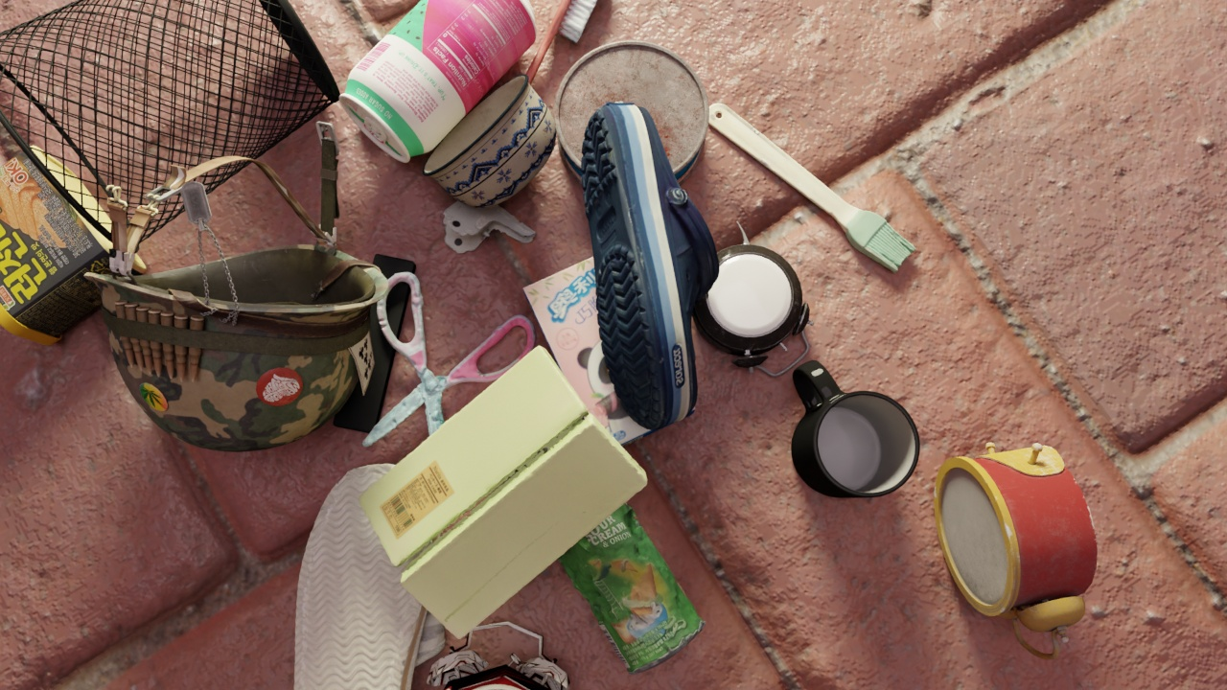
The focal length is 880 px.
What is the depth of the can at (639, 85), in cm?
75.5
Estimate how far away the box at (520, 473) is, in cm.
64.0
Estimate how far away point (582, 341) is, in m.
0.712
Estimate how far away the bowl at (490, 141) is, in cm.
72.2
